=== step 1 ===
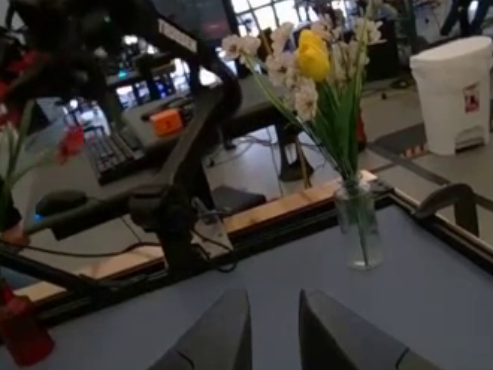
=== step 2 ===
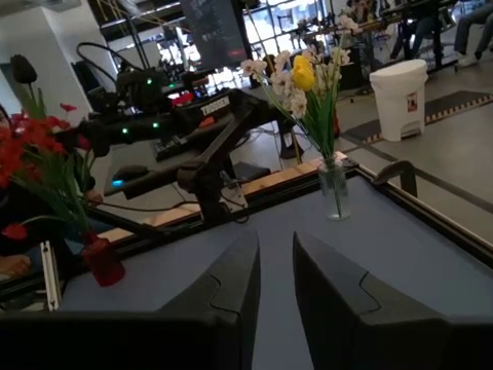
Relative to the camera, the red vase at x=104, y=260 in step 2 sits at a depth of 69 centimeters.
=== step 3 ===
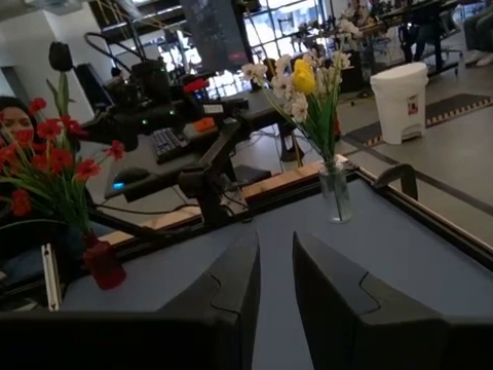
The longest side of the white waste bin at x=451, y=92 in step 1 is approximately 65 centimeters.
